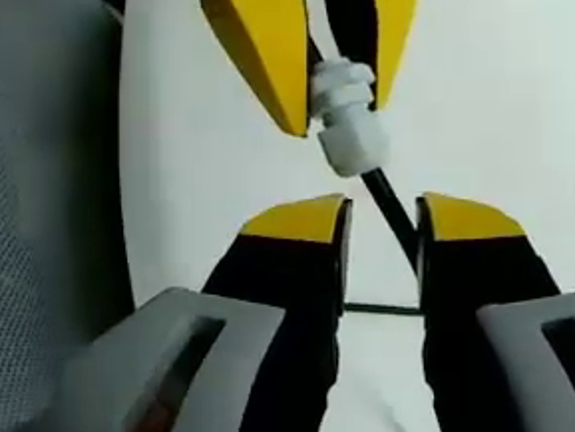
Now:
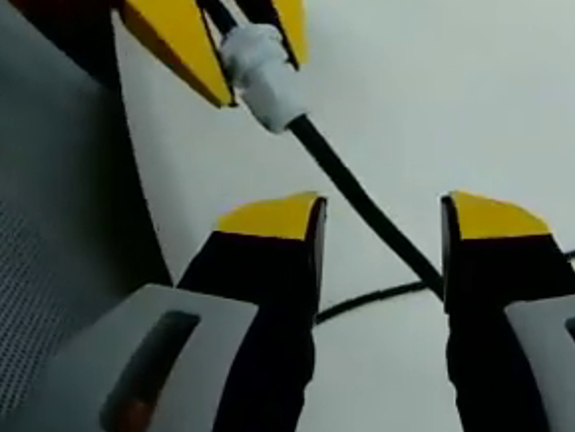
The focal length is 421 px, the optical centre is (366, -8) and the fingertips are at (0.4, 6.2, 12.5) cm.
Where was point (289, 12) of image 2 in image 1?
[388, 56]
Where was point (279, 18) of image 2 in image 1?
[376, 59]
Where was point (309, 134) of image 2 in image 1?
[378, 184]
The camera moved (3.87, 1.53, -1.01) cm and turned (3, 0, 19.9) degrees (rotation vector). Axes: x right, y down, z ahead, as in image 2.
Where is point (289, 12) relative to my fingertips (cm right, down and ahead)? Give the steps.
In image 1: (388, 56)
Lens distortion: small
Corrected for the turn = (388, 56) rotated by (-3, 0, -19.9) degrees = (413, 67)
Disparity in x = 413 - 289 = 124 px
Pixels from centre = 413 - 366 = 47 px
Depth = (focal length * move right - pixels from centre * move ahead) / disparity = (421 * 3.87 - 47 * (-1.01)) / 124 = (1629.27 - (-47.47)) / 124 = 1676.74 / 124 = 13.5 cm
Right of the camera = (x - centre x) * depth / focal length = (289 - 366) * 13.5 / 421 = -2.5 cm
Down from the camera = (y - centre y) * depth / focal length = (12 - (-8)) * 13.5 / 421 = 0.6 cm
From the fingertips = (right, down, depth) - fingertips = (-2.5, 0.6, 13.5) - (0.4, 6.2, 12.5) = (-2.9, -5.6, 1.0) cm
Between the fingers? no
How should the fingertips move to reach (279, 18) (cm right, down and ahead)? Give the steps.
In image 1: (376, 59)
Lens distortion: small
Corrected for the turn = (376, 59) rotated by (-3, 0, -19.9) degrees = (402, 74)
Disparity in x = 402 - 279 = 123 px
Pixels from centre = 402 - 366 = 36 px
Depth = (focal length * move right - pixels from centre * move ahead) / disparity = (421 * 3.87 - 36 * (-1.01)) / 123 = (1629.27 - (-36.36)) / 123 = 1665.63 / 123 = 13.5 cm
Right of the camera = (x - centre x) * depth / focal length = (279 - 366) * 13.5 / 421 = -2.8 cm
Down from the camera = (y - centre y) * depth / focal length = (18 - (-8)) * 13.5 / 421 = 0.8 cm
From the fingertips = (right, down, depth) - fingertips = (-2.8, 0.8, 13.5) - (0.4, 6.2, 12.5) = (-3.2, -5.4, 1.0) cm
Between the fingers? no
